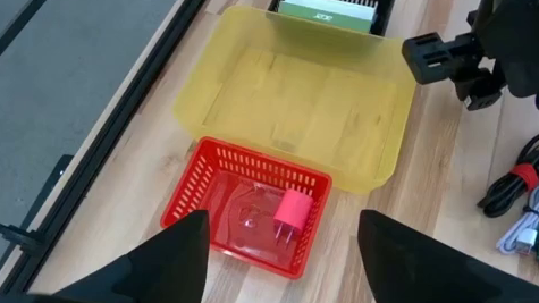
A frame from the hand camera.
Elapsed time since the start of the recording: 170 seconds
Determine the physical width of the small red block seen at x=289, y=216. Roughly is fine. Reply in plain English. From the image, the width of the small red block seen at x=289, y=216 is estimated at 0.03 m.
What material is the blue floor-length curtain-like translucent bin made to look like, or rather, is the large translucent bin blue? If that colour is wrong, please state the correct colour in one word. Yellow
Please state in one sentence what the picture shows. The picture shows a wooden work surface holding a red basket with a pinkish-red object inside it, beside a translucent yellow bin, with dark gripper fingers in the foreground.
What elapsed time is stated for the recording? 170 seconds
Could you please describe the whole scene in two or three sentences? A light wooden tabletop holds a red perforated basket containing a pinkish-red object with metal prongs, and a translucent yellow bin lies next to it. Bundled cables and a black mechanical device are on the right, while a dark rail and a grey floor are visible on the left. Two dark gripper fingers extend into the view from the bottom edge.
